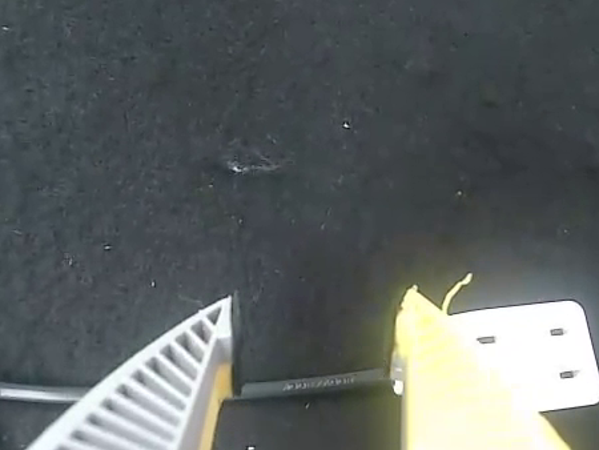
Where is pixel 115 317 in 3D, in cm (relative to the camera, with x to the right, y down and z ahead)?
(-5.3, 2.7, 17.5)

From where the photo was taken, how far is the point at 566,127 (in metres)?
0.211

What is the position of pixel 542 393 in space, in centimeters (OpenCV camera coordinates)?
(6.5, 4.5, 16.2)

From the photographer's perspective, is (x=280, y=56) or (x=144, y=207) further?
(x=280, y=56)

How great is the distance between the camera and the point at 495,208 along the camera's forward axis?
7.82 inches

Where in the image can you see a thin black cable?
(305, 384)

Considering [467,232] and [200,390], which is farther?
[467,232]

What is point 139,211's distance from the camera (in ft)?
0.611

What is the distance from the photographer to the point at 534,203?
0.659ft

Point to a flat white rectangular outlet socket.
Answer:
(538, 354)

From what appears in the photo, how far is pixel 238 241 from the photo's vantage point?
18.6cm

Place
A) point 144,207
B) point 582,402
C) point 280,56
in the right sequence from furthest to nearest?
point 280,56
point 144,207
point 582,402

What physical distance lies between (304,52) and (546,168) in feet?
0.301

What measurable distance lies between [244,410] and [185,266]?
1.79 inches

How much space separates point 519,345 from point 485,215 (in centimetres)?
4.8

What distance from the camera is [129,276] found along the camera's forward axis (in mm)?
179

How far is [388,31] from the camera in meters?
0.217

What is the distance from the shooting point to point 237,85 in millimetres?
204

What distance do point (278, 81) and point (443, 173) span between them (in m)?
0.063
